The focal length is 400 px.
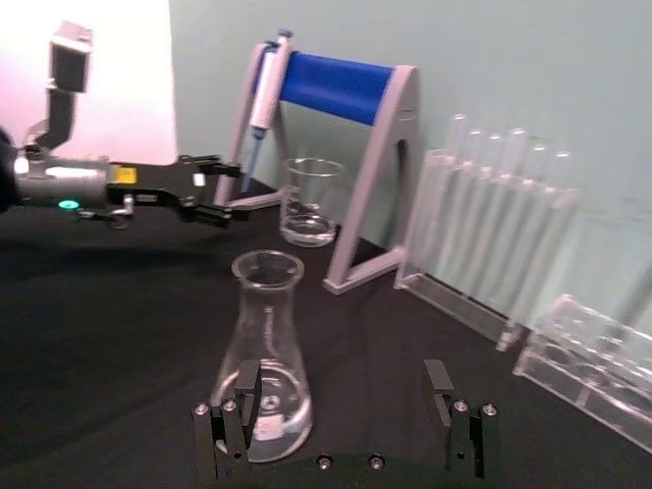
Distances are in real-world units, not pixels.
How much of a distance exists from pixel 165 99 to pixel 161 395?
2.948 feet

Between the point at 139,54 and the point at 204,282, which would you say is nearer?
the point at 204,282

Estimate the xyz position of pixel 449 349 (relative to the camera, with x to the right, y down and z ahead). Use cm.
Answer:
(13.8, 11.5, 43.6)

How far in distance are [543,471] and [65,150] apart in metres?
1.10

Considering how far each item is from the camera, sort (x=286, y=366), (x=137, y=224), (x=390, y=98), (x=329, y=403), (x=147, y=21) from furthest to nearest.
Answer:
(x=147, y=21)
(x=137, y=224)
(x=390, y=98)
(x=329, y=403)
(x=286, y=366)

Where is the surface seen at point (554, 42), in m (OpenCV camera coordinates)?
(0.234, -0.205, 0.402)

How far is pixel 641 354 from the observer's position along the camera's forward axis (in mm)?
399

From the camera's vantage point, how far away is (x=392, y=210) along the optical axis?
2.010ft

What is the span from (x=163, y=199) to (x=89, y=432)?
23.3 cm

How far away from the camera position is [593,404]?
38.2 centimetres

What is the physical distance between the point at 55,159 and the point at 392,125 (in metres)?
0.35

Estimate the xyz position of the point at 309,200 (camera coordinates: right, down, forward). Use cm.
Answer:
(-2.1, -6.4, 58.1)

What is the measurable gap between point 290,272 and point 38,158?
278 mm

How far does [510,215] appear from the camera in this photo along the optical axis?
0.47m

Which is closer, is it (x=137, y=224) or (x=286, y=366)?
(x=286, y=366)

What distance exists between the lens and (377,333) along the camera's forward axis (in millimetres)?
447

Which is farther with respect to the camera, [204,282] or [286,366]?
[204,282]

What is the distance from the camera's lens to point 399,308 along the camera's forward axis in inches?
19.53

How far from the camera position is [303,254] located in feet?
1.94

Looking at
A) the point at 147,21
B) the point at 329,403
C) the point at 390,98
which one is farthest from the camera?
the point at 147,21

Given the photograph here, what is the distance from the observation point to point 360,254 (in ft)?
2.02

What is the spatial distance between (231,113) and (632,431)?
0.83 m

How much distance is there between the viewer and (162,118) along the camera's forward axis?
1.05 m
